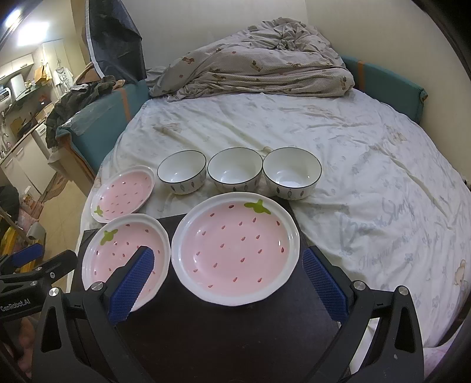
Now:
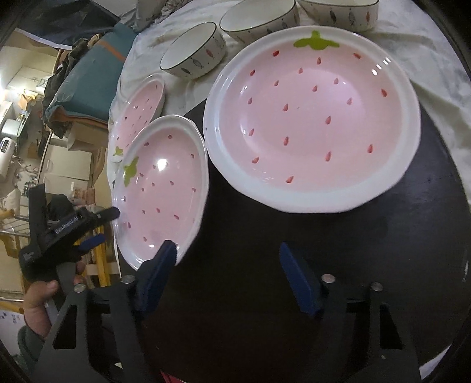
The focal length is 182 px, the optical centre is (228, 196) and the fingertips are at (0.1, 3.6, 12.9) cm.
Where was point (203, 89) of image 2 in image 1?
[178, 207]
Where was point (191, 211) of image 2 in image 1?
[149, 285]
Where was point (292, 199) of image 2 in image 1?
[209, 295]
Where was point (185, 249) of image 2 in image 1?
[143, 305]
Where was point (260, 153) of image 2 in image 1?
[199, 267]
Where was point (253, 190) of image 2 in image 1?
[190, 286]
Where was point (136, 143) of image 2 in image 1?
[120, 220]
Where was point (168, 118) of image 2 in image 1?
[150, 219]
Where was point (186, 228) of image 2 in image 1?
[143, 293]
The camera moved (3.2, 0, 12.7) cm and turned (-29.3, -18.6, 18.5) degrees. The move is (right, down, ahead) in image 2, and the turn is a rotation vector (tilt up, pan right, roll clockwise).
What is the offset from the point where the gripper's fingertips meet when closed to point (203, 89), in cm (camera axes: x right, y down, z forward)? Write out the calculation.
Match in image 1: (178, 207)
Lens distortion: too large to triangulate
Estimated depth ~ 22.8 cm
Right of the camera ~ -3.5 cm
Down from the camera ~ -15.4 cm
From the fingertips = (right, down, depth) - fingertips = (-3.5, -15.4, 22.8) - (0.1, 3.6, 12.9) = (-3.6, -19.0, 9.9) cm
Is that point where the fingertips would close? no
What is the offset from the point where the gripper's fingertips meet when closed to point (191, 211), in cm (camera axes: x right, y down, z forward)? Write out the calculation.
Match in image 1: (149, 285)
Lens distortion: too large to triangulate
Estimated depth ~ 18.7 cm
Right of the camera = (x - centre x) * depth / focal length = (191 - 228) * 18.7 / 182 = -3.8 cm
Down from the camera = (y - centre y) * depth / focal length = (211 - 196) * 18.7 / 182 = 1.5 cm
From the fingertips = (right, down, depth) - fingertips = (-3.8, 1.5, 18.7) - (0.1, 3.6, 12.9) = (-3.9, -2.1, 5.8) cm
Is that point where the fingertips would close? no
